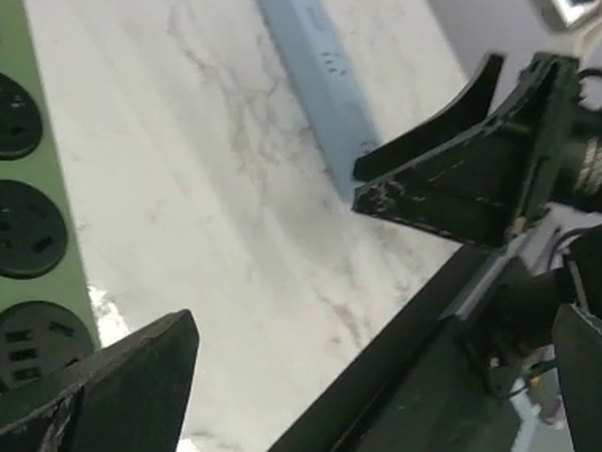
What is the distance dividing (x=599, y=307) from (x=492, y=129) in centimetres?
23.7

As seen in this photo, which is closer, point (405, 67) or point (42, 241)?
point (42, 241)

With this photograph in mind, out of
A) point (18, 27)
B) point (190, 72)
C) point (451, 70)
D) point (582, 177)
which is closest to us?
point (18, 27)

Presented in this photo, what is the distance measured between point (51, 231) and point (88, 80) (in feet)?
0.359

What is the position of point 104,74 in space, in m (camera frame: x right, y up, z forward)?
(-0.097, 0.076, 0.327)

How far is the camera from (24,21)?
0.268 metres

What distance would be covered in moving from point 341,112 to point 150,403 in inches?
13.24

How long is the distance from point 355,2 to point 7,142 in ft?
1.392

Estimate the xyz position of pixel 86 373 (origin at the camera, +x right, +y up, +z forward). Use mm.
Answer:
(-35, -24, 106)

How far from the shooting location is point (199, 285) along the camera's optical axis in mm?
317

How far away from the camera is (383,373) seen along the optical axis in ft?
1.344

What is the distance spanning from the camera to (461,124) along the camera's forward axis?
393 mm

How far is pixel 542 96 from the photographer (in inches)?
11.32

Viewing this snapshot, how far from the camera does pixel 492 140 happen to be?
299mm

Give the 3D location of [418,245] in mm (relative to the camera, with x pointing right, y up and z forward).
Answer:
(95, -16, 497)

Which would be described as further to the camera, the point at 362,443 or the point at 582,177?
the point at 362,443

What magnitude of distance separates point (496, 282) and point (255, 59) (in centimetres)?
30.1

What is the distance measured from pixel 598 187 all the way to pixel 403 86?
30.1 cm

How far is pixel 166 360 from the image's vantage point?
0.433 feet

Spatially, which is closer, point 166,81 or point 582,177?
point 582,177

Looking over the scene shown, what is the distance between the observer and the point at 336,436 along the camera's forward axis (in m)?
0.354

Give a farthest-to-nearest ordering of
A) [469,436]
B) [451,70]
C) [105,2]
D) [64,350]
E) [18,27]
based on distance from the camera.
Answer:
1. [451,70]
2. [469,436]
3. [105,2]
4. [18,27]
5. [64,350]

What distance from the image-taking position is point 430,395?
42.3cm
